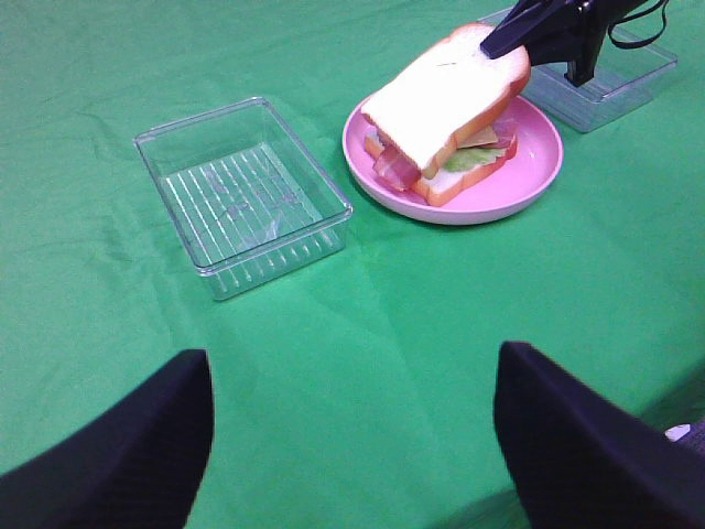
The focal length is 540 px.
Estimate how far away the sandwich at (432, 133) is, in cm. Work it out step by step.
Real span ≈ 16.3 cm
Edge pixels: (378, 177), (528, 57)
Span in the image = √((528 − 378)² + (177 − 57)²) = 192 px
Distance from the camera = focal length × real span / span in the image = 540 × 16.3 / 192 = 45.8 cm
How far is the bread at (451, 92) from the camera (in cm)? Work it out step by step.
Real span ≈ 8.8 cm
Edge pixels: (419, 56), (483, 127)
Span in the image = √((483 − 419)² + (127 − 56)²) = 96 px
Distance from the camera = focal length × real span / span in the image = 540 × 8.8 / 96 = 49.5 cm
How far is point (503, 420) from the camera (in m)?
0.116
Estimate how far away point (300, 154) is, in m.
0.503
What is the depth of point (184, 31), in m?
0.743
